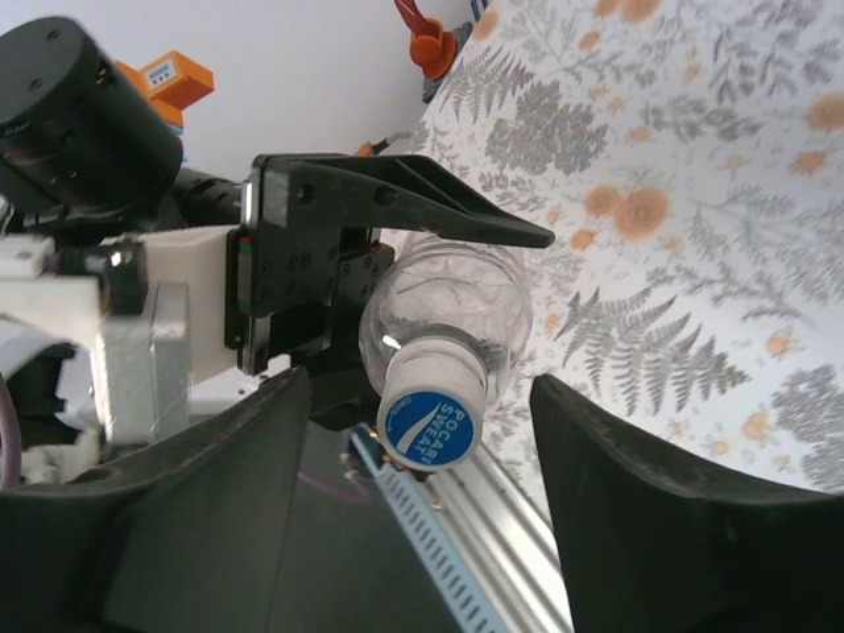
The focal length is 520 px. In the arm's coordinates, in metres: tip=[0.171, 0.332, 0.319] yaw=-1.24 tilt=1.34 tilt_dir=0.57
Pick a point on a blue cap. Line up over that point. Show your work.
Blue cap: pixel (431, 423)
Where the gripper would land: (450, 389)
Offset right in the image ~ -0.009 m
Offset up in the image ~ -0.010 m
Image right, in the arm's axes = (cos(yaw), sin(yaw)) = (cos(-1.24), sin(-1.24)) = (0.325, -0.946)
Image up, in the arm's axes = (-sin(yaw), cos(yaw)) = (0.946, 0.325)
Move = offset right * image right + offset up * image up = -0.009 * (0.325, -0.946) + (-0.010) * (0.946, 0.325) = (-0.012, 0.005) m
Goal = tip + move = (0.171, 0.332) + (-0.012, 0.005) = (0.159, 0.337) m
Length of the move = sqrt((-0.012)**2 + 0.005**2) = 0.013 m
Lined up to begin with (within 0.02 m)? 0.013 < 0.02, so yes
